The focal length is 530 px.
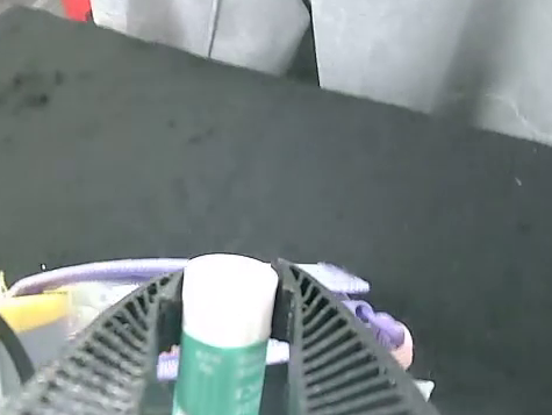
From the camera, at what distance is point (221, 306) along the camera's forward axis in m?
0.117

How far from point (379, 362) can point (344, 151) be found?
12.76 inches

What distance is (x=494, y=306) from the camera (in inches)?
13.34

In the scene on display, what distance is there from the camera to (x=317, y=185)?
1.325 feet

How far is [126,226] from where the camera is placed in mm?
419

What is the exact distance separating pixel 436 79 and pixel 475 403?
12.83 inches

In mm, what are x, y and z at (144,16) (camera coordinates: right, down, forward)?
(-138, -201, 546)

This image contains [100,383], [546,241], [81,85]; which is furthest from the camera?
[81,85]

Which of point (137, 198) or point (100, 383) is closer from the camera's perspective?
point (100, 383)

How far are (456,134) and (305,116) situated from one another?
11.8 cm

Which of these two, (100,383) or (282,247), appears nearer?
(100,383)

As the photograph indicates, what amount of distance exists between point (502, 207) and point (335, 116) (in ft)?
0.470

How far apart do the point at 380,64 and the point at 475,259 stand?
0.246 metres

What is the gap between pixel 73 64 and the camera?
0.525m

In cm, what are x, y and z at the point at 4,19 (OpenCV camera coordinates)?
(-31.1, -21.5, 58.8)

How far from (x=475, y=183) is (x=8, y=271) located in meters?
0.365

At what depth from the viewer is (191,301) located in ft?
0.391

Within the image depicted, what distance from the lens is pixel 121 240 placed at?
414 mm

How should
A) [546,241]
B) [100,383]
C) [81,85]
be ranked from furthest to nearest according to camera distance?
[81,85], [546,241], [100,383]

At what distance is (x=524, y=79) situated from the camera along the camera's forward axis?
0.515 metres

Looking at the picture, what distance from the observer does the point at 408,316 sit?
0.346m

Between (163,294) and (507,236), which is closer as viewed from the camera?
(163,294)

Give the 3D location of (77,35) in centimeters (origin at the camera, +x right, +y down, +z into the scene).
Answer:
(-21.0, -18.2, 54.6)
